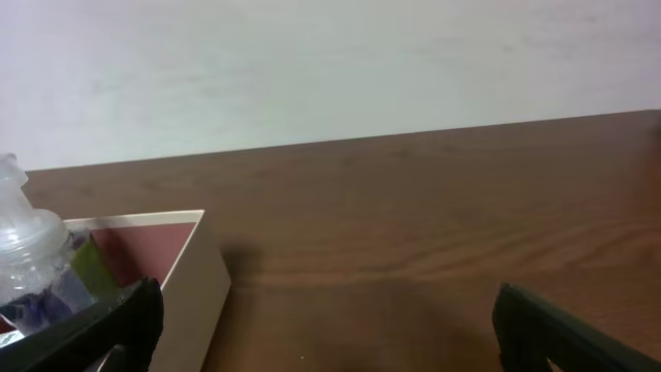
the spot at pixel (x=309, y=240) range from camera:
38.4 centimetres
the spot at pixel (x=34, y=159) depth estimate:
65.1 centimetres
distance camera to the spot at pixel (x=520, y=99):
57.9 centimetres
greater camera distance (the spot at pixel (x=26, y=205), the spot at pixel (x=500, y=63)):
The spot at pixel (x=500, y=63)
